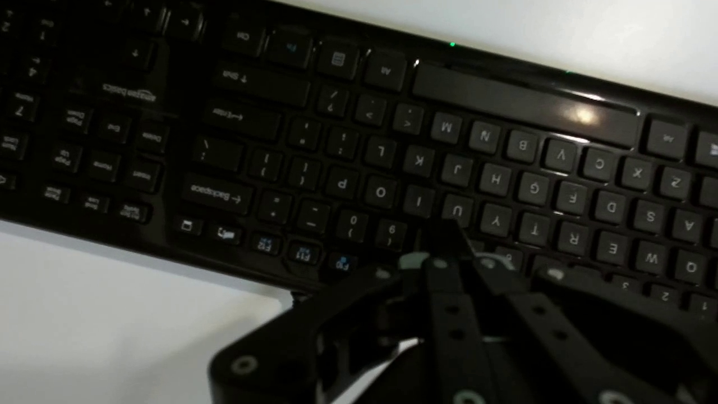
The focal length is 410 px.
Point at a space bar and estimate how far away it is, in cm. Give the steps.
Position in the image: (602, 124)
Edge pixels: (415, 79), (637, 132)
Span in pixels = sqrt((637 - 415)^2 + (132 - 79)^2) = 228 px
True span: about 11.0 cm
Distance = focal length * true span / span in pixels = 410 * 11.0 / 228 = 19.8 cm
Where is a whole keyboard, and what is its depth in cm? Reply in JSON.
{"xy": [245, 138], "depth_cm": 20.1}
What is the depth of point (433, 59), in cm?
20.3
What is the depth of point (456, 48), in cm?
20.5
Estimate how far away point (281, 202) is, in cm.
19.6
